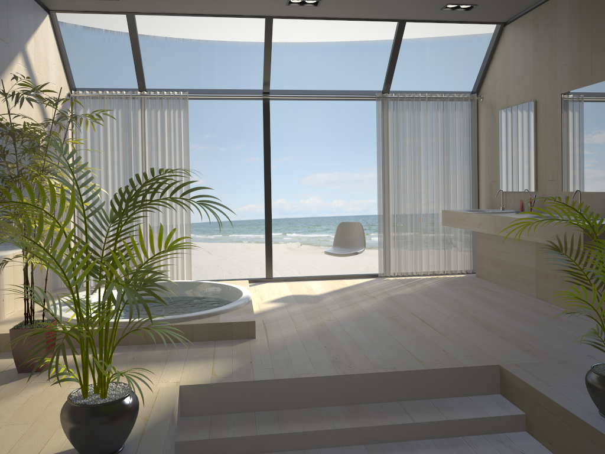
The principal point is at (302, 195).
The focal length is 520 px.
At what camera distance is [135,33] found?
517 cm

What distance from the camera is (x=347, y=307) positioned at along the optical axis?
15.0ft

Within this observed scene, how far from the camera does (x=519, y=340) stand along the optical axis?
352cm

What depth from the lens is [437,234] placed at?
6.02 meters

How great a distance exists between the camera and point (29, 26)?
442 cm

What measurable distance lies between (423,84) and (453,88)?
0.90 meters

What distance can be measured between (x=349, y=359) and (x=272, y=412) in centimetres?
60

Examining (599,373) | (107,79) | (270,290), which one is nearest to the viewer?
(599,373)

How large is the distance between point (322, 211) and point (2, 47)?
12.8 metres

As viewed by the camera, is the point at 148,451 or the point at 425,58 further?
the point at 425,58

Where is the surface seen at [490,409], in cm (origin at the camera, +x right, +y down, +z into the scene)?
(102, 117, 285)

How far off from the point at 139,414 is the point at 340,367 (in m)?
1.15

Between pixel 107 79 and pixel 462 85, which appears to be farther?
pixel 462 85

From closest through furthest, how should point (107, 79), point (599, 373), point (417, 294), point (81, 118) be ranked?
point (599, 373) → point (81, 118) → point (417, 294) → point (107, 79)

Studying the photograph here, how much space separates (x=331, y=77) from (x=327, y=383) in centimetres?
1407

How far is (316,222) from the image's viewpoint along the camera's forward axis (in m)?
16.2

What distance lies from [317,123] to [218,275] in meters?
5.56

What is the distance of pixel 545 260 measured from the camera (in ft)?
15.3

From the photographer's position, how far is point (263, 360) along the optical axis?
126 inches

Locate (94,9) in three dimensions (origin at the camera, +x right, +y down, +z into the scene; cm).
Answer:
(-195, -174, 489)

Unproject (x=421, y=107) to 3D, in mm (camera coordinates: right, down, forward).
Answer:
(1366, -1013, 6002)

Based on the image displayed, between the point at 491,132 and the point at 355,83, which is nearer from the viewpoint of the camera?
the point at 491,132

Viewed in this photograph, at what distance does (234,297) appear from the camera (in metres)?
4.74
